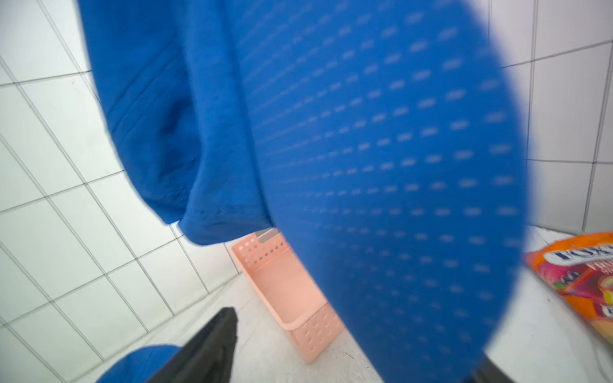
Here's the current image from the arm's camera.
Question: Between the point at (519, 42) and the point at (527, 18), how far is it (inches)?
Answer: 1.2

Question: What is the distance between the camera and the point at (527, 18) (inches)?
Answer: 13.2

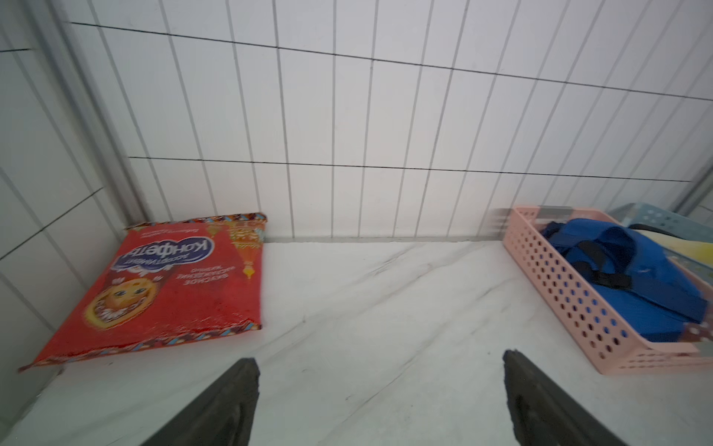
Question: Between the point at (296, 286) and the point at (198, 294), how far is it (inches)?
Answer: 5.0

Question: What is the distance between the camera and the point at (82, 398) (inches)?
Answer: 9.5

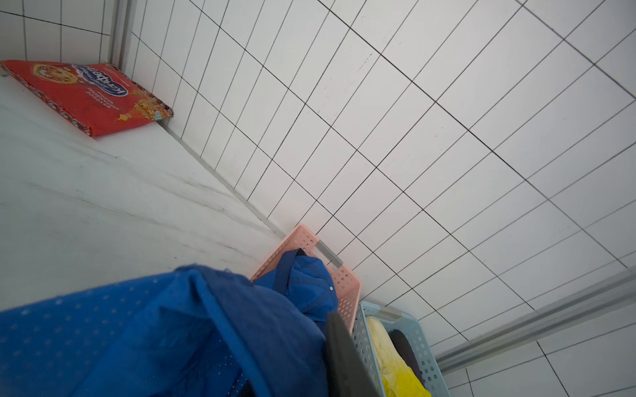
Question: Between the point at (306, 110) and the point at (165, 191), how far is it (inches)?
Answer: 14.3

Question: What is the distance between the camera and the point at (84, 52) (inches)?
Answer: 22.7

